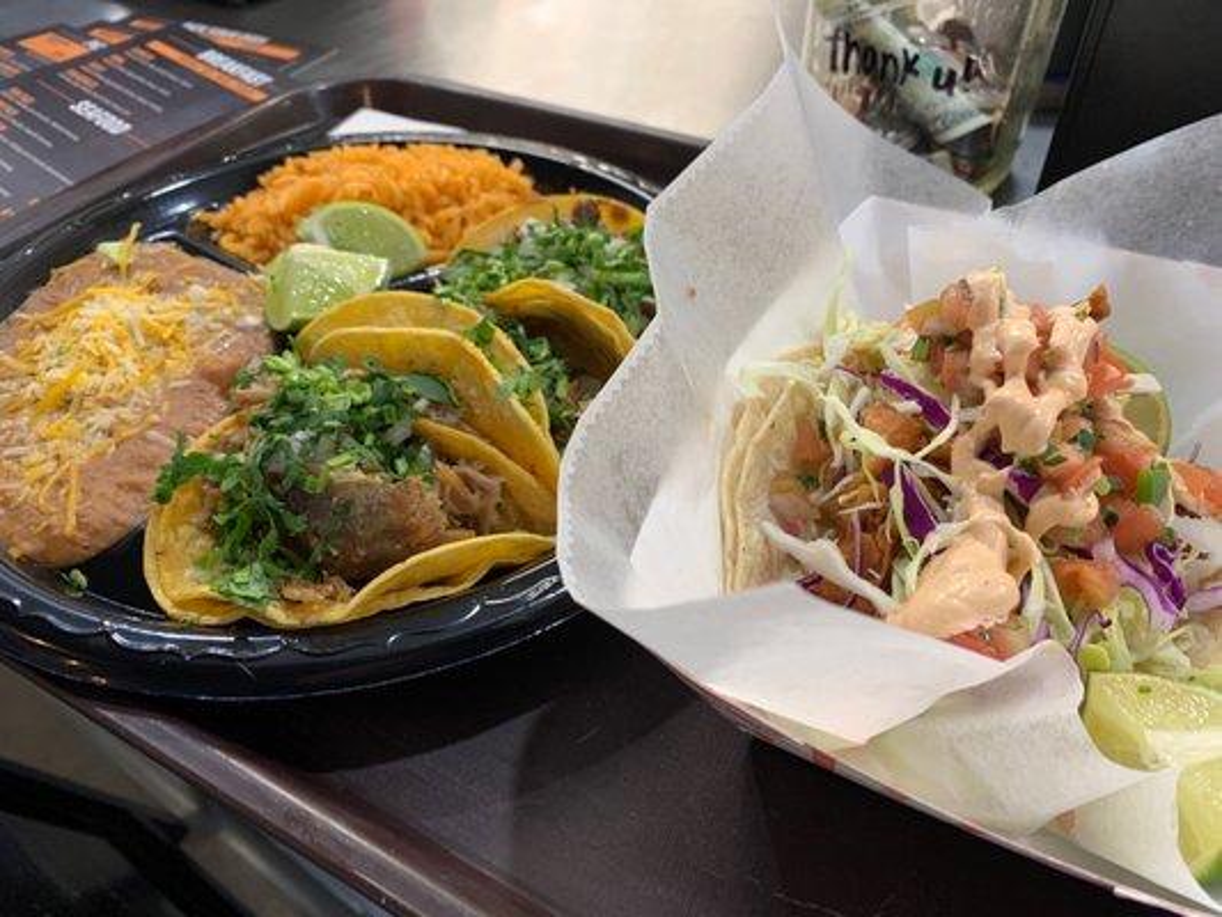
Need to know how long the green lime slice at (x=365, y=234) is before moving on. -> around 0.048 m
I need the width of the fish taco at (x=977, y=482). -> around 0.082 m
Looking at the picture, what's the actual width of the street taco at (x=338, y=500)? -> around 0.070 m
What would the street taco at (x=338, y=500) measure tip to tip? -> around 0.110 m
